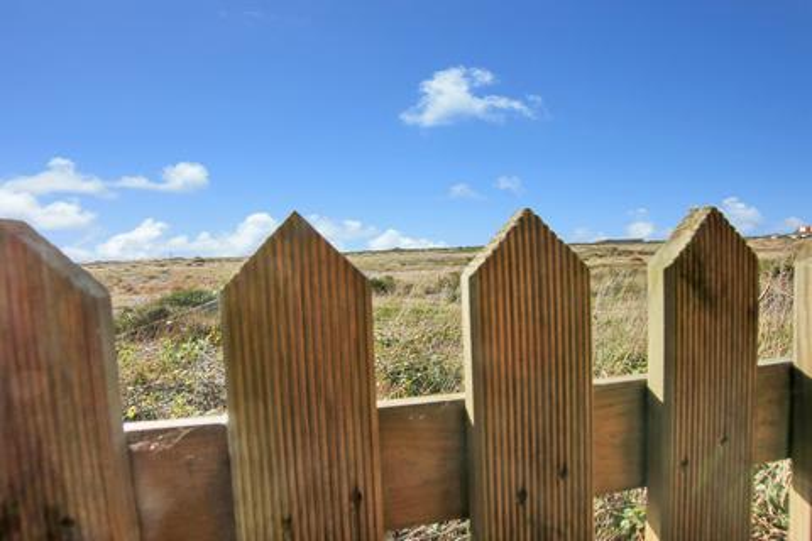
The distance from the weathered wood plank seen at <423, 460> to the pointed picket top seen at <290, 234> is 19 centimeters.
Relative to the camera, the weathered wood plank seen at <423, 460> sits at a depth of 48 centimeters.
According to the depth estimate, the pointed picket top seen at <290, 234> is 43 centimeters from the camera.
